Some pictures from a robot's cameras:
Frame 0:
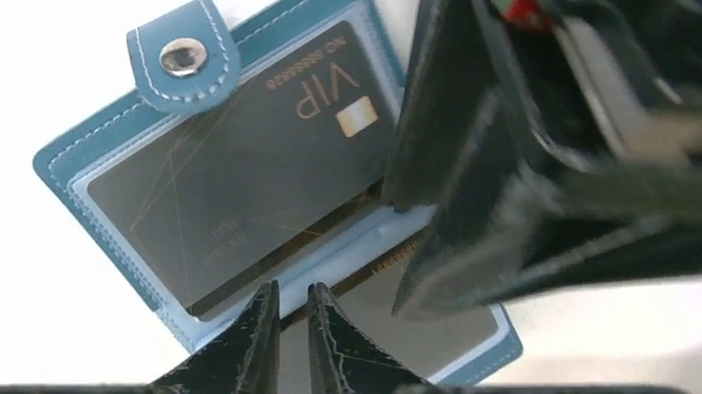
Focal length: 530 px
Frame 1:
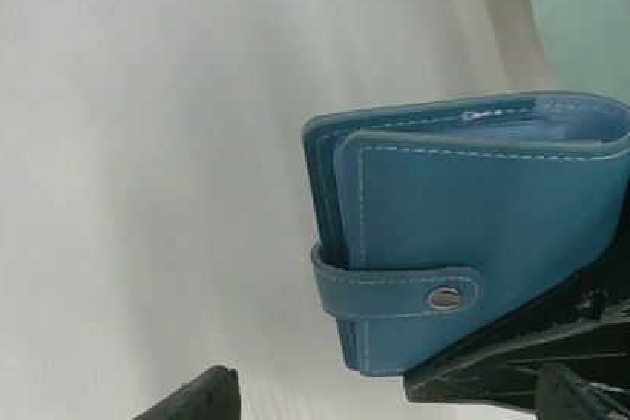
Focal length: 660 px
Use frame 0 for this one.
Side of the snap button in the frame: left.
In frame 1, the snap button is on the right.
